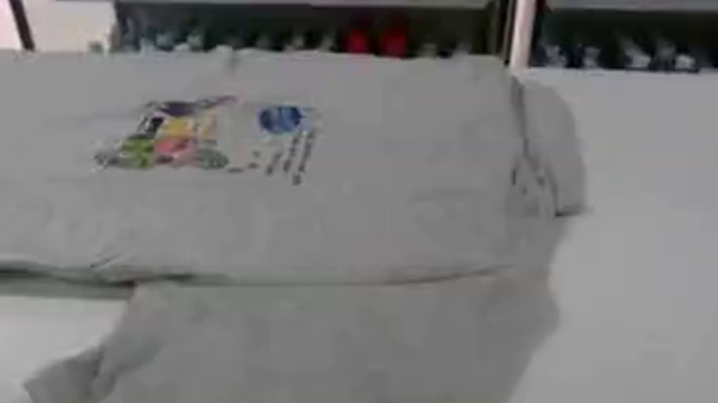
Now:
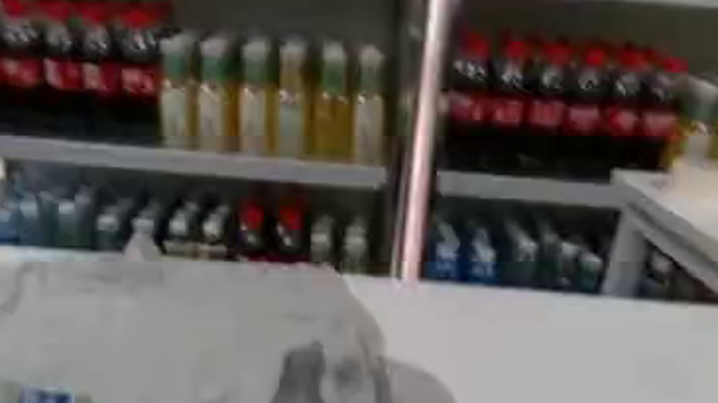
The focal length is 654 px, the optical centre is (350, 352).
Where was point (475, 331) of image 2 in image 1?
[580, 103]
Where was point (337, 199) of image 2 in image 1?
[442, 23]
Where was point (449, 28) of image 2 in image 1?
out of view
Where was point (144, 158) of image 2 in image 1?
out of view
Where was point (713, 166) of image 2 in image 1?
out of view
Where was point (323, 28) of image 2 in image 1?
out of view
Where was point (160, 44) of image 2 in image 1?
out of view
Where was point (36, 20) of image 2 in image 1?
out of view
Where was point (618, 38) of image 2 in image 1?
out of view
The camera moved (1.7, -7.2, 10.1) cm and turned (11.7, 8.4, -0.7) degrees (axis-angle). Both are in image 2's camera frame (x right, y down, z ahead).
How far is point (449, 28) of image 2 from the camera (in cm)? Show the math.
Match in image 1: out of view, so can't triangulate
Depth ≈ 102.9 cm
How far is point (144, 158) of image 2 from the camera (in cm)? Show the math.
Match in image 1: out of view, so can't triangulate
Depth ≈ 122.5 cm
